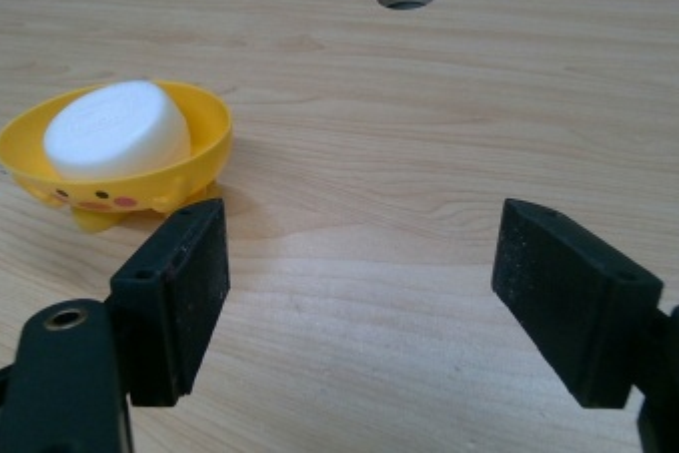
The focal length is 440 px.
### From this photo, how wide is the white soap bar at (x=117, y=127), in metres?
0.063 m

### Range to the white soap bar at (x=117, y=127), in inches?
8.0 in

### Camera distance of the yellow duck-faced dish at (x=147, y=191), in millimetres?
197 mm

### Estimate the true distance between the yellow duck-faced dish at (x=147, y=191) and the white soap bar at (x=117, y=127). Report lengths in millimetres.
35 mm

